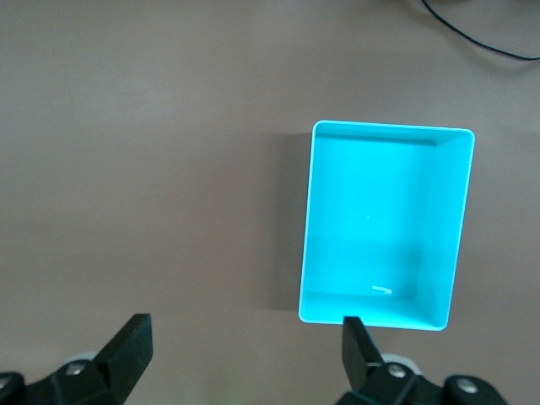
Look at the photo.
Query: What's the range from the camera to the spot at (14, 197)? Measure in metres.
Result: approximately 0.609 m
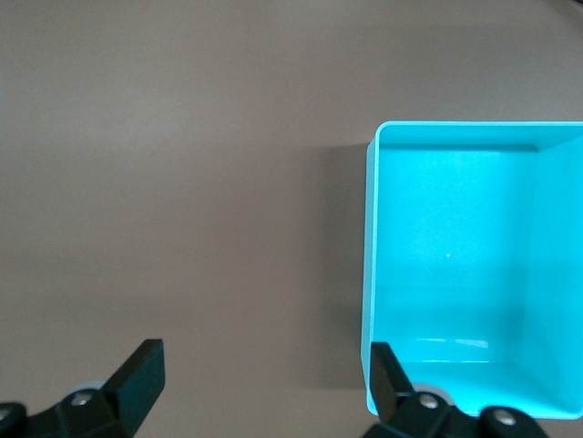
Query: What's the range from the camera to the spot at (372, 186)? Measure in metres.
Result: approximately 0.392 m
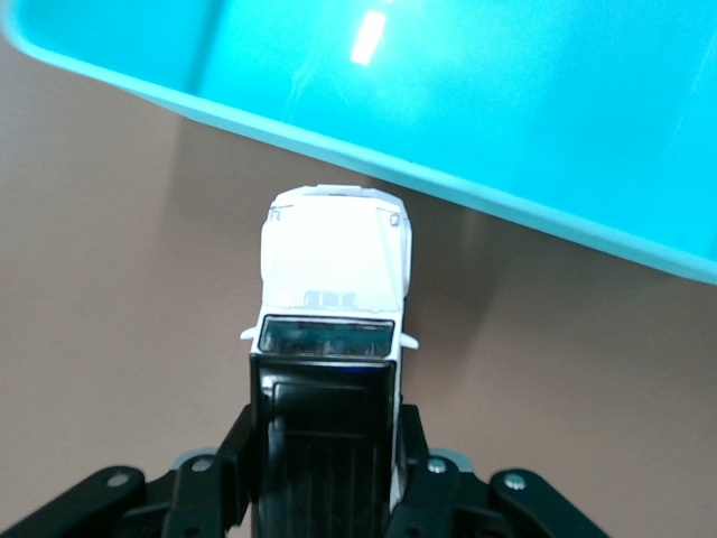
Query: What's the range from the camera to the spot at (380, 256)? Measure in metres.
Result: approximately 0.144 m
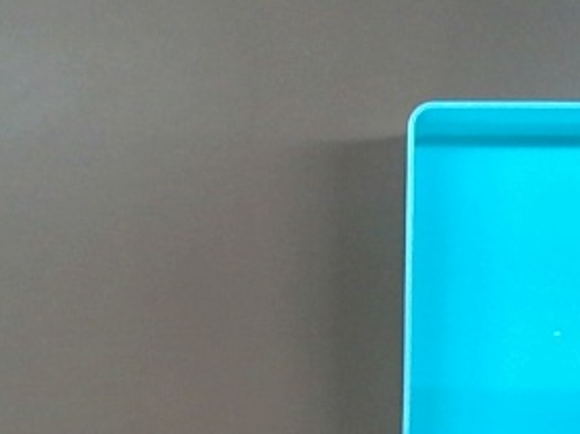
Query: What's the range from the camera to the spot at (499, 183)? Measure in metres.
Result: approximately 0.584 m
